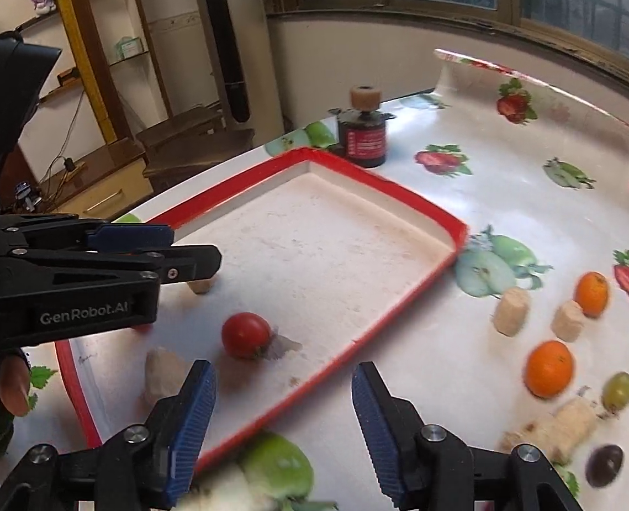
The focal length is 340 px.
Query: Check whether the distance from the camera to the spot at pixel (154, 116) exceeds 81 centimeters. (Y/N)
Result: Y
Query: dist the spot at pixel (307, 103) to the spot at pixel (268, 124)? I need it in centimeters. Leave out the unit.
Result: 28.5
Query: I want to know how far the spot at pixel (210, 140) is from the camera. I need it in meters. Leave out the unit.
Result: 1.196
